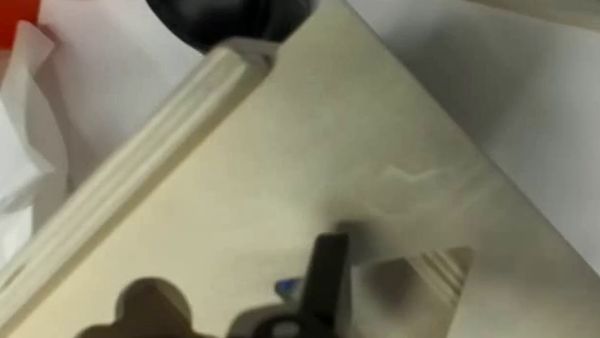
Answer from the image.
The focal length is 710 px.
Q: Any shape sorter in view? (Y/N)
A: Y
